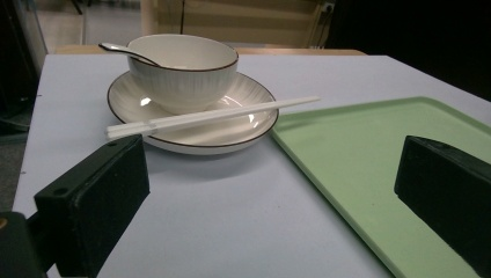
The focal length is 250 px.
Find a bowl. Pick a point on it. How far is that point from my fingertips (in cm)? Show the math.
Where the fingertips would meet: at (268, 143), depth: about 11.2 cm
Bowl: at (187, 83), depth: about 23.0 cm
Ahead = object depth - fingertip depth = 23.0 - 11.2 = 11.8 cm
Right of the fingertips: about -6.3 cm
Down from the fingertips: about -5.2 cm
Straight-line distance = sqrt(ahead^2 + right^2 + down^2) = sqrt(11.8^2 + (-6.3)^2 + (-5.2)^2) = 14.4 cm
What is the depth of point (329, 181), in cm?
24.7
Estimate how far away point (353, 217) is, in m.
0.21
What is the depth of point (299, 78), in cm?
44.6
